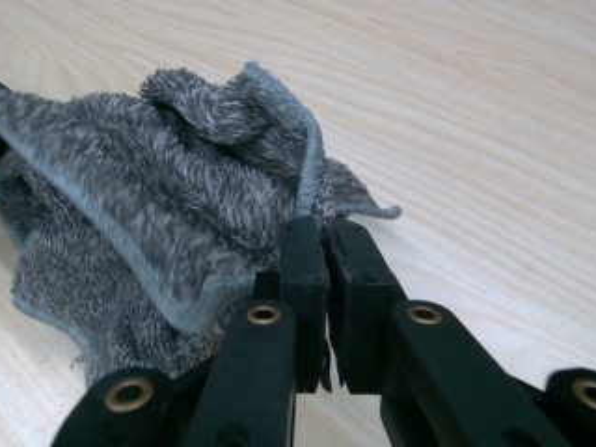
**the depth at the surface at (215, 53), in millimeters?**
~286 mm.

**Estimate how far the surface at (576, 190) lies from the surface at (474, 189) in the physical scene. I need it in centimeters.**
~5.3 cm.

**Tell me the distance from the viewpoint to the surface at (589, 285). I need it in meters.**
~0.189 m.

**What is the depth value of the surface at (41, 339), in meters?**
~0.177 m.

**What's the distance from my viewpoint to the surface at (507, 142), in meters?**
~0.236 m.

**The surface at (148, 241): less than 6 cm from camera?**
No.

